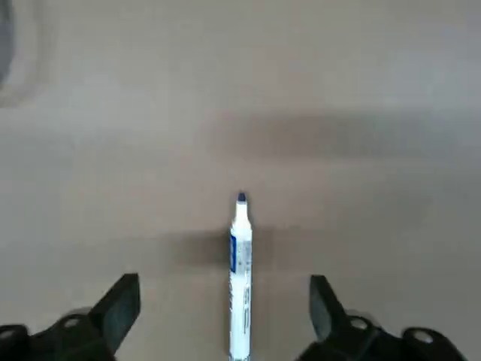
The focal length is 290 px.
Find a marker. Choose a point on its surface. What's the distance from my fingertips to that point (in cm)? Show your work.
Where the fingertips would meet: at (226, 279), depth ≈ 15.6 cm
Marker: at (241, 229), depth ≈ 21.1 cm
Ahead = object depth − fingertip depth = 21.1 − 15.6 = 5.5 cm
Right of the fingertips ≈ 0.8 cm
Down from the fingertips ≈ -1.8 cm
Total distance = √(ahead² + right² + down²) = √(5.5² + 0.8² + (-1.8)²) = 5.8 cm
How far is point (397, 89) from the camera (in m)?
0.20
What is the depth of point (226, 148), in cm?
20.6
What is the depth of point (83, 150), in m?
0.21
